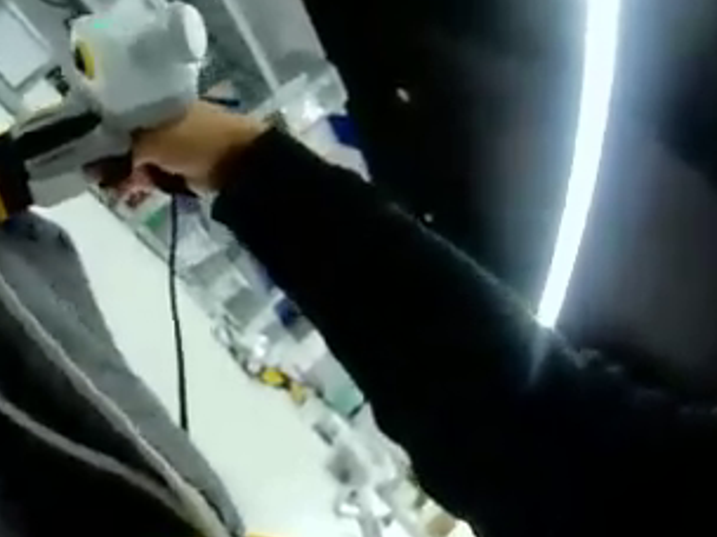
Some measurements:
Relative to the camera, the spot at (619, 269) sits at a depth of 3.2 meters.
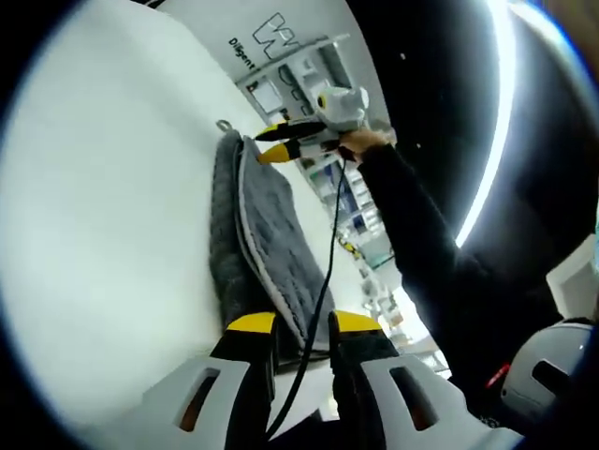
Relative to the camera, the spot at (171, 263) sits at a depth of 0.1 meters.
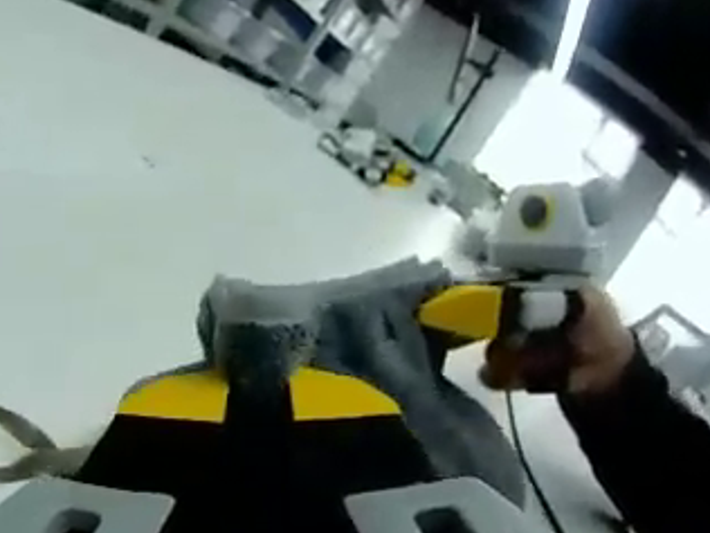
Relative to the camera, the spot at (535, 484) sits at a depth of 0.4 meters.
